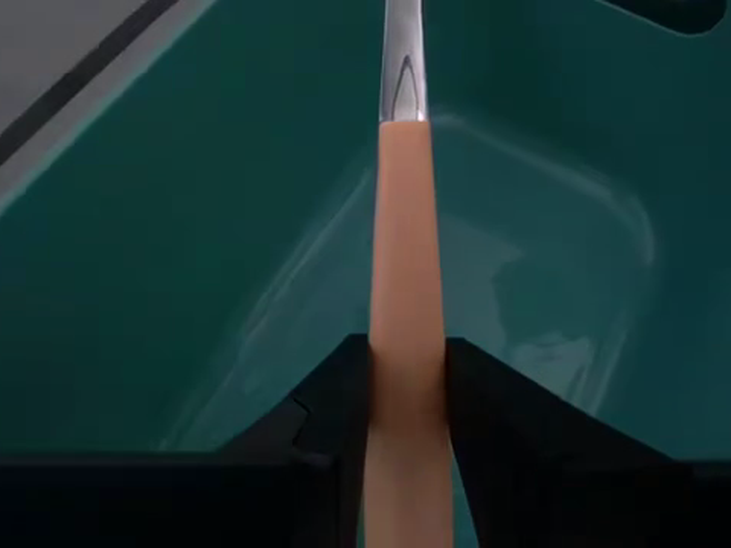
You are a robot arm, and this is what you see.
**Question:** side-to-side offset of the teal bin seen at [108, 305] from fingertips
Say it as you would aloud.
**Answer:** Left eight centimetres.

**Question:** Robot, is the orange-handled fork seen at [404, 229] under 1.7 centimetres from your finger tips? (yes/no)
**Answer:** No.

